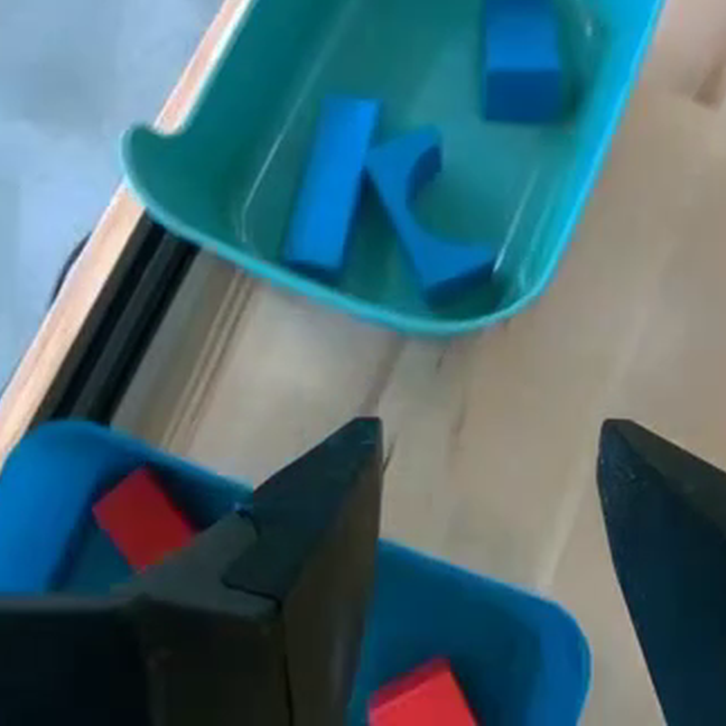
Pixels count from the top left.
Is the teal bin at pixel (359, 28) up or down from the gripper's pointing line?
up
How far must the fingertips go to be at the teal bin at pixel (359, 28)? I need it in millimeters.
265 millimetres
